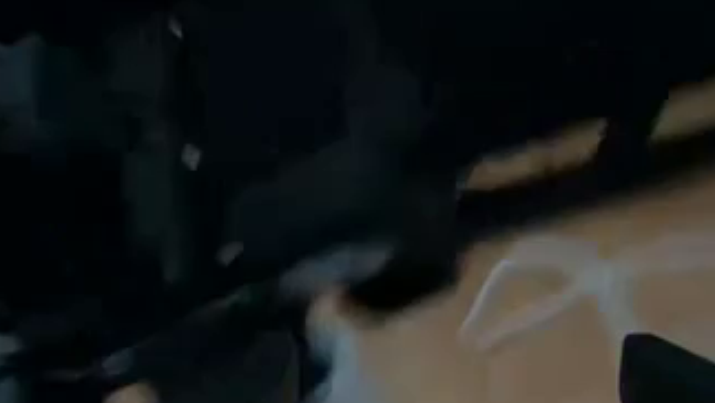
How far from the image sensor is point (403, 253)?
177mm

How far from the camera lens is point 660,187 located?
0.575 meters

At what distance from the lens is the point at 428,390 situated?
1.482ft

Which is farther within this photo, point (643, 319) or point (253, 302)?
point (643, 319)

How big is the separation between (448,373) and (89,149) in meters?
0.336

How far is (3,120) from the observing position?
158 millimetres

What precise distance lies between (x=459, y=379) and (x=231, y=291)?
30.2 cm

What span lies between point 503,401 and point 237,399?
36.2 cm

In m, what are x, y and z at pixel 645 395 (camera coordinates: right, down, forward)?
(0.039, 0.026, 0.093)

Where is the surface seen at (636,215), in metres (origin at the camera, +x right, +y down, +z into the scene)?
(0.218, 0.011, 0.550)

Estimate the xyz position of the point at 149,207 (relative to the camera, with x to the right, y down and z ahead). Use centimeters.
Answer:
(-5.4, 0.2, 19.1)

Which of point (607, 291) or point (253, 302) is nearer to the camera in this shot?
point (253, 302)

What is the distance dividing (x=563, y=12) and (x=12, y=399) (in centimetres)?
55.0

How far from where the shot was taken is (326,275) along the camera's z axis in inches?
7.02

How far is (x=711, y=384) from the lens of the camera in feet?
0.269

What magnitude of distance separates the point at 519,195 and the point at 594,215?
7.1 centimetres

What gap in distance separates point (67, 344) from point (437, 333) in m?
0.343

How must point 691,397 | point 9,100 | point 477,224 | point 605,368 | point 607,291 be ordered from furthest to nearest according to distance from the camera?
point 477,224, point 607,291, point 605,368, point 9,100, point 691,397

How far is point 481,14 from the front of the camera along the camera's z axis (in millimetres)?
621

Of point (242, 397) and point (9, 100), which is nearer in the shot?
point (242, 397)

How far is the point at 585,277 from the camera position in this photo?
0.500 m

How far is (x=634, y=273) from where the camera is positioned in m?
0.480

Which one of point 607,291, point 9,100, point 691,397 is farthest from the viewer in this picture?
point 607,291
